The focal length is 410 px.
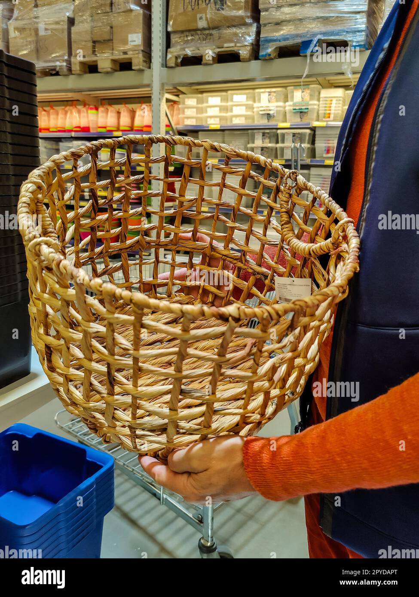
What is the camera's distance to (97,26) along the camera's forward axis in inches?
102

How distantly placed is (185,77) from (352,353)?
2.44 m

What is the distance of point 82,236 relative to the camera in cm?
356

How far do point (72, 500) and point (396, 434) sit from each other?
63cm

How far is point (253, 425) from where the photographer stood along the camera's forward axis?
19.2 inches

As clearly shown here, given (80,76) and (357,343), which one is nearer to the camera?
(357,343)

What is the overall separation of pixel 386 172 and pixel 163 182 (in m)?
0.51

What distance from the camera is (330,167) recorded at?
2566mm

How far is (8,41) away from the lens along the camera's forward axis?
2.99 metres

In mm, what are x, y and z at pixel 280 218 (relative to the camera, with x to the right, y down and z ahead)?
(134, -150, 768)

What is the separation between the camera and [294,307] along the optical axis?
0.37m

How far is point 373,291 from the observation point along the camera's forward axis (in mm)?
487

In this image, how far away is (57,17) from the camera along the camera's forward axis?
106 inches

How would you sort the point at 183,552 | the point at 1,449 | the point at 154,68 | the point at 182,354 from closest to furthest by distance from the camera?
the point at 182,354 → the point at 1,449 → the point at 183,552 → the point at 154,68

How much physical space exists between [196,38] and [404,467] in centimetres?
263

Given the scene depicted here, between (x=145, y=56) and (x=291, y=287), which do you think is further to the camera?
(x=145, y=56)

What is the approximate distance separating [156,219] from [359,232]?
7.30 ft

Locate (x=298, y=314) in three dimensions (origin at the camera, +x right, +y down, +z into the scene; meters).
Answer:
(0.08, 0.01, 0.38)

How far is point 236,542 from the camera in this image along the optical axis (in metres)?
1.29

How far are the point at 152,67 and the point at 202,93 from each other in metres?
0.51

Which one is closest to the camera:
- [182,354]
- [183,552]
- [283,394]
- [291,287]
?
[182,354]

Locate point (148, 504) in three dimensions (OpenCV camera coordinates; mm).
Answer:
(-211, 718, 1425)
